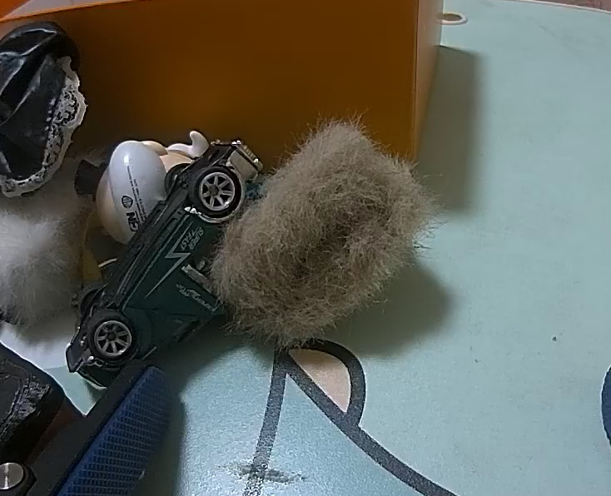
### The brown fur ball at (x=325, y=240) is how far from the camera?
0.112 meters

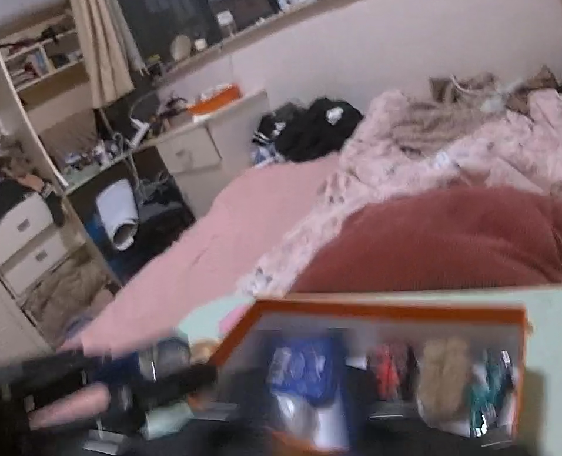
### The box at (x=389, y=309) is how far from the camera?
0.257 meters

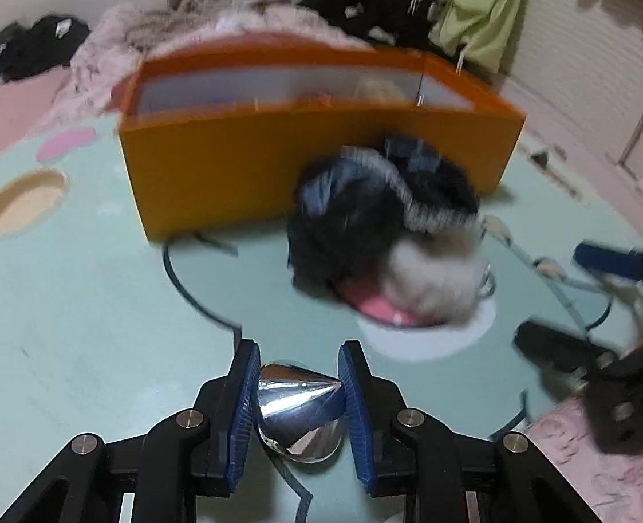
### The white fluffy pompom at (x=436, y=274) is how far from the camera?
0.142 meters

